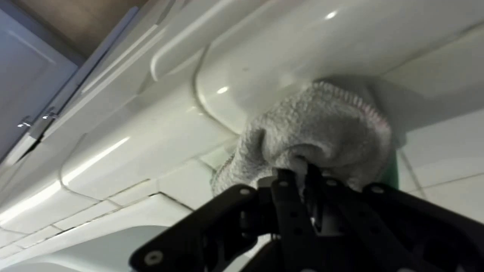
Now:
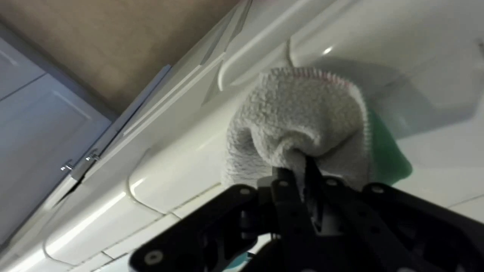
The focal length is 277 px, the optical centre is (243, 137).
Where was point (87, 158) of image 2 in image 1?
[45, 117]
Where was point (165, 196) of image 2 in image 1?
[96, 188]
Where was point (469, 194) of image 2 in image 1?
hidden
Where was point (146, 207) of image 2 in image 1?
[80, 196]
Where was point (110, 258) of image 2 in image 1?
[59, 230]
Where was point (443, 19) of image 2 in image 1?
[332, 64]
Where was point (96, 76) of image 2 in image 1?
[56, 14]
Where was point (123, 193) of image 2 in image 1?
[55, 183]
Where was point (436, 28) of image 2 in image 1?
[327, 71]
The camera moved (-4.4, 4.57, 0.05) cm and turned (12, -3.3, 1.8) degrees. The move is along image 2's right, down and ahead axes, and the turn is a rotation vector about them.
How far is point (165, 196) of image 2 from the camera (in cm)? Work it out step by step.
Same point in image 1: (96, 188)
Lens distortion: small
Without the rotation = (96, 188) rotated by (-12, 3.3, -1.8) degrees = (110, 254)
Parallax in y = 254 − 196 = 58 px
Pixels from centre = 254 − 137 = 117 px
Depth = (focal length × move down − pixels from centre × move ahead) ÷ parallax = (277 × 4.57 − 117 × 0.05) ÷ 58 = (1265.89 − 5.85) ÷ 58 = 1260.04 ÷ 58 = 21.7 cm
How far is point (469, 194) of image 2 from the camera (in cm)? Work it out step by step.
Same point in image 1: hidden, so can't triangulate
Depth ≈ 18.7 cm
